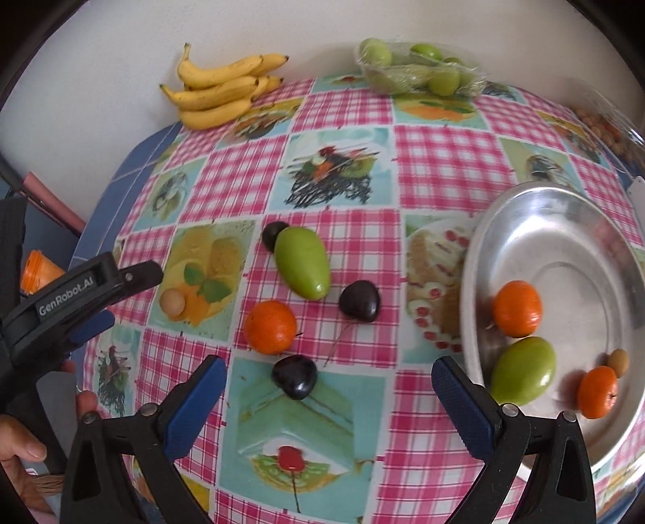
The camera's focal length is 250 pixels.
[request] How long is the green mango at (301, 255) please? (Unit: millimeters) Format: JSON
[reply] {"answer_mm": 52}
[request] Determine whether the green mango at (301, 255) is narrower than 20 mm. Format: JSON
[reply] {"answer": false}
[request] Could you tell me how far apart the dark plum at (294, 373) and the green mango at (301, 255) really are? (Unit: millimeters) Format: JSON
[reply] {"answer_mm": 74}
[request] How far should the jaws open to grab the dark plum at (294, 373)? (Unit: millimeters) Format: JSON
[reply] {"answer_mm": 27}
